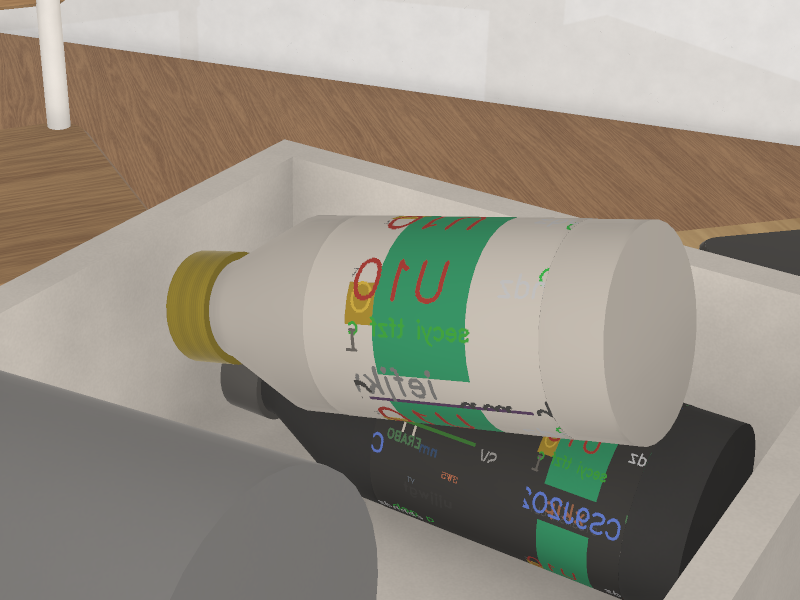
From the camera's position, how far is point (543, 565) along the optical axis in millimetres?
366

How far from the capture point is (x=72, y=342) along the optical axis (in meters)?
0.38

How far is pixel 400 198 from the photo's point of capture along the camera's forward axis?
428 millimetres

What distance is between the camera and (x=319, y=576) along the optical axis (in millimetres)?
254

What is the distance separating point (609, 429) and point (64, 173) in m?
1.41

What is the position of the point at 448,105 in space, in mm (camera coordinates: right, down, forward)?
(108, -434, 3183)

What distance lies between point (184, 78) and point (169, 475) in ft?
10.29

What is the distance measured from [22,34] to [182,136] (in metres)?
0.80

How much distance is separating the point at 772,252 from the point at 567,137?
251.4 centimetres

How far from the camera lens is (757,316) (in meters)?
0.38

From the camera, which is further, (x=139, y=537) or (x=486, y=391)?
(x=486, y=391)

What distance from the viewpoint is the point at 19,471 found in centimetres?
24.4

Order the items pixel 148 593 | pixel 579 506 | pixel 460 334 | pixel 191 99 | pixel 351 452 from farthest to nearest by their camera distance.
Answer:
1. pixel 191 99
2. pixel 351 452
3. pixel 579 506
4. pixel 460 334
5. pixel 148 593

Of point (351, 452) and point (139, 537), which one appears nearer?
point (139, 537)

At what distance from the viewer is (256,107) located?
3139 mm

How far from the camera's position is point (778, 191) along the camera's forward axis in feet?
9.21

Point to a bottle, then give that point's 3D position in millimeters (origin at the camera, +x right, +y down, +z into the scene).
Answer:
[456, 321], at (12, 5, 312)

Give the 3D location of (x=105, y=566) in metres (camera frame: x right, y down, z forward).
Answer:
(-0.047, 0.042, 0.226)
